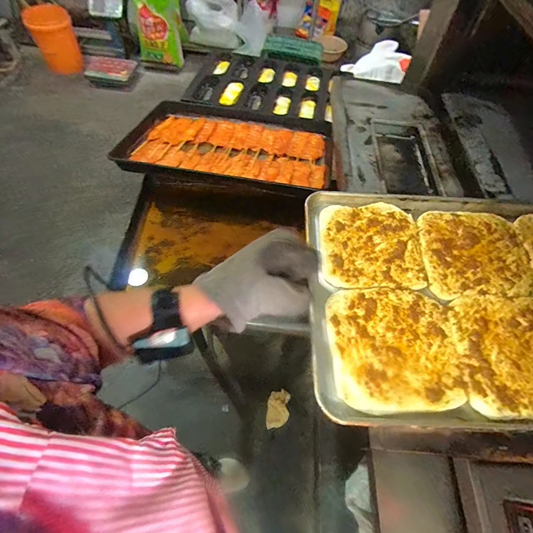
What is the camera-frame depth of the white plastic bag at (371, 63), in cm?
137.7
